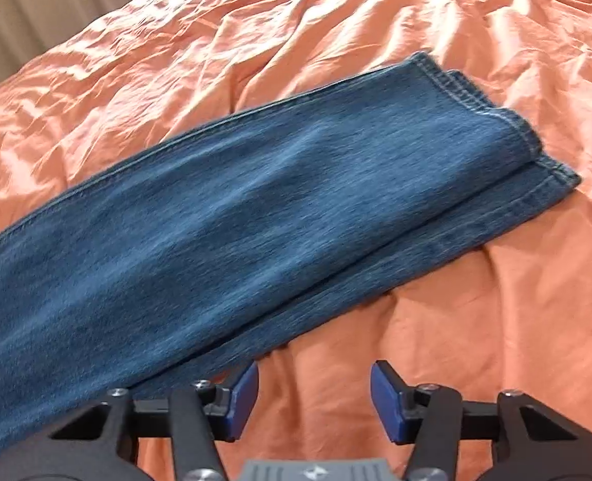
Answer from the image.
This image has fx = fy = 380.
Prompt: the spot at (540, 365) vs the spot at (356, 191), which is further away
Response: the spot at (356, 191)

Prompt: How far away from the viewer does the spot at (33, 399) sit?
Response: about 211 millimeters

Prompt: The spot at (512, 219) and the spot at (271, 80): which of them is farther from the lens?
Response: the spot at (271, 80)

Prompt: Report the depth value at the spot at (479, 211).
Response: about 234 millimeters

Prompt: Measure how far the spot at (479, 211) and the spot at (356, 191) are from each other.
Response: about 85 millimeters

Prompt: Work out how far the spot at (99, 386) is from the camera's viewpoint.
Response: about 207 millimeters

